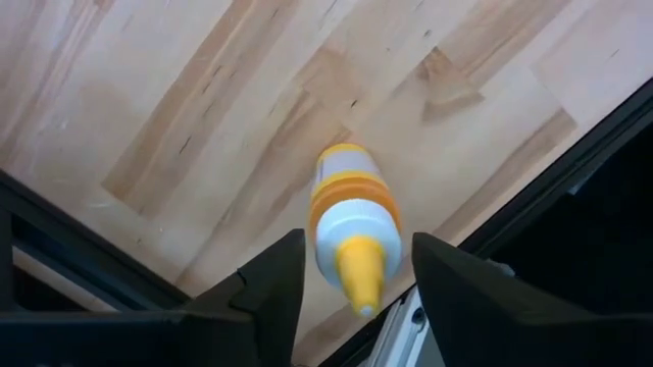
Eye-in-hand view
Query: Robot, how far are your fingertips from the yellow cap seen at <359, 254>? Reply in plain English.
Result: The distance separating the yellow cap seen at <359, 254> from the fingertips is 1.7 centimeters.
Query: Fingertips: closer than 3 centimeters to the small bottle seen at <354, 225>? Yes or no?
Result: Yes.
